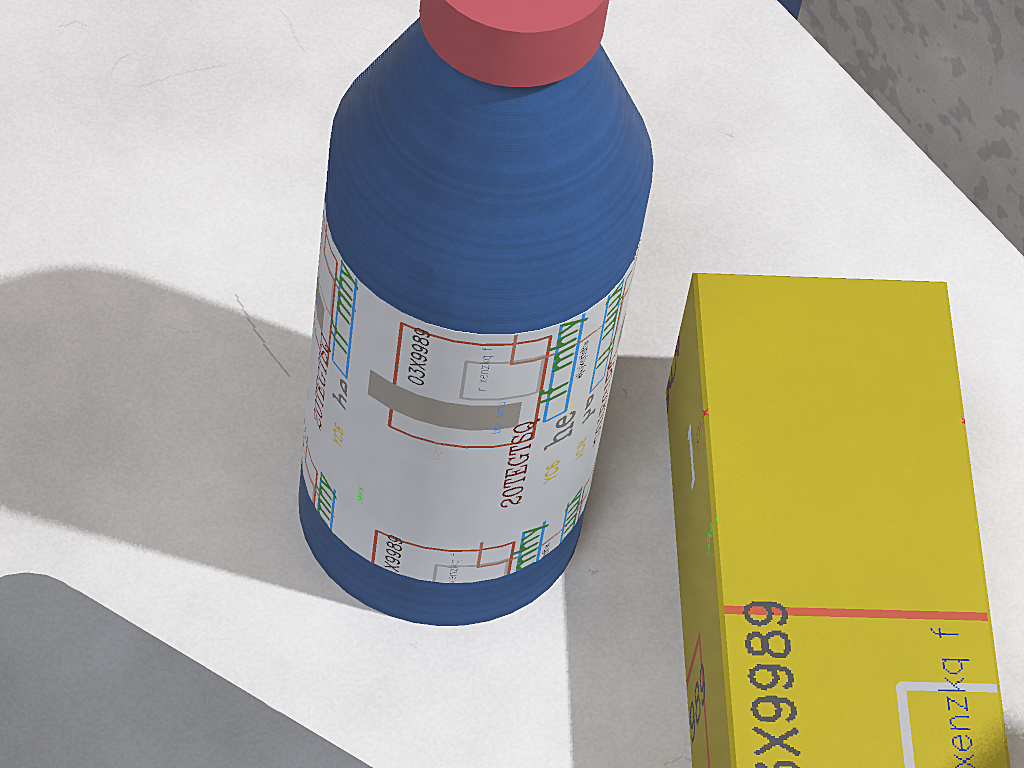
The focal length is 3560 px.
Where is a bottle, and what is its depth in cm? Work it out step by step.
Pixel: (469, 307)
Opposite edges: (316, 292), (623, 323)
Apparent size = √((623 - 316)² + (323 - 292)²) = 309 px
Actual size ≈ 5.4 cm
Distance from the camera = focal length × actual size / apparent size = 3560 × 5.4 / 309 = 62.2 cm
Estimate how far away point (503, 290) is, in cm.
58.6
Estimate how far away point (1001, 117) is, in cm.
108.3
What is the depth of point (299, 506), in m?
0.680
